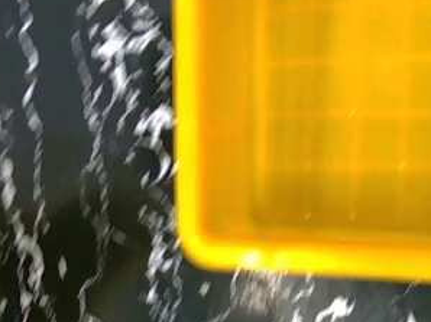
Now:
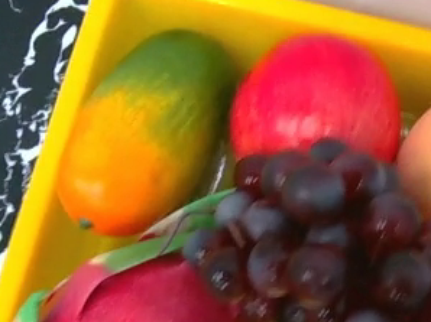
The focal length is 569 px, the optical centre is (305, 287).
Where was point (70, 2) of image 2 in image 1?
out of view
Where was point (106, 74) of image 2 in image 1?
out of view
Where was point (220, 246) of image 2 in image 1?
out of view
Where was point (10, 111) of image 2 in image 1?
out of view
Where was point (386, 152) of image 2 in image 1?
out of view
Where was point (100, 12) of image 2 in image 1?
out of view
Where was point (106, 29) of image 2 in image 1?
out of view
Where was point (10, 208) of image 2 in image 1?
out of view
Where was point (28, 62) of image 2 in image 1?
out of view
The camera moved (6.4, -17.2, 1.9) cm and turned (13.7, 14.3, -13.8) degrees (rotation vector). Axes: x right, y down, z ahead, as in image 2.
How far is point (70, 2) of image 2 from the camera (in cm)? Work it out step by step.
Match in image 1: out of view, so can't triangulate
Depth ≈ 33.0 cm
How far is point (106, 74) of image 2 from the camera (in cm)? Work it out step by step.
Match in image 1: out of view, so can't triangulate
Depth ≈ 26.5 cm
